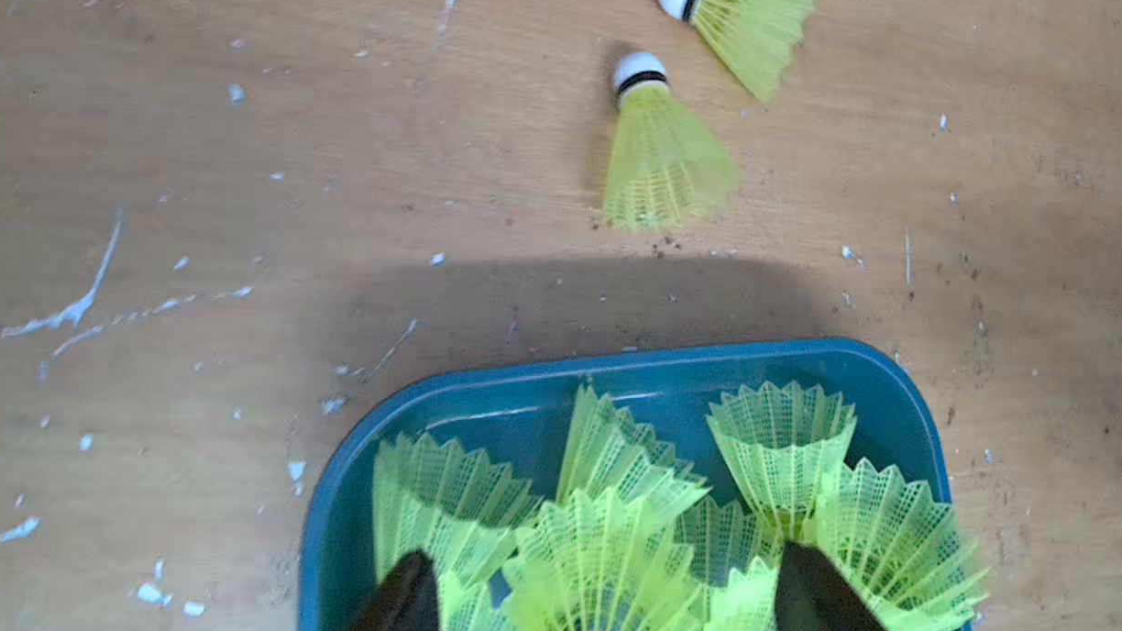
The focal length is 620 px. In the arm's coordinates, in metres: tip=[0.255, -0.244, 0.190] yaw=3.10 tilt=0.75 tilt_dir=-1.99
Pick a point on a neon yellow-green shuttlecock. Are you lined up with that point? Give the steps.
Neon yellow-green shuttlecock: pixel (782, 430)
Going straight down, the gripper lands at: (463, 451)
Gap right in the image: about 0.129 m
Gap up in the image: about 0.005 m
Image right, in the arm's axes = (cos(yaw), sin(yaw)) = (cos(3.10), sin(3.10)) = (-0.999, 0.042)
Image up, in the arm's axes = (-sin(yaw), cos(yaw)) = (-0.042, -0.999)
Move = gap right * image right + gap up * image up = 0.129 * (-0.999, 0.042) + 0.005 * (-0.042, -0.999) = (-0.129, 0.000) m
New position = tip + move = (0.255, -0.244) + (-0.129, 0.000) = (0.126, -0.244) m
Distance to move = sqrt((-0.129)^2 + 0.000^2) = 0.129 m
Lined up (within 0.02 m)? 0.129 >= 0.02, so no
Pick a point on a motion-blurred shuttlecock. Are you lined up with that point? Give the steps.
Motion-blurred shuttlecock: pixel (898, 548)
Going straight down, the gripper lands at: (463, 451)
Gap right in the image: about 0.163 m
Gap up in the image: about -0.035 m
Image right, in the arm's axes = (cos(yaw), sin(yaw)) = (cos(3.10), sin(3.10)) = (-0.999, 0.042)
Image up, in the arm's axes = (-sin(yaw), cos(yaw)) = (-0.042, -0.999)
Move = gap right * image right + gap up * image up = 0.163 * (-0.999, 0.042) + (-0.035) * (-0.042, -0.999) = (-0.161, 0.042) m
New position = tip + move = (0.255, -0.244) + (-0.161, 0.042) = (0.094, -0.202) m
Distance to move = sqrt((-0.161)^2 + 0.042^2) = 0.166 m
Lined up (within 0.02 m)? 0.166 >= 0.02, so no
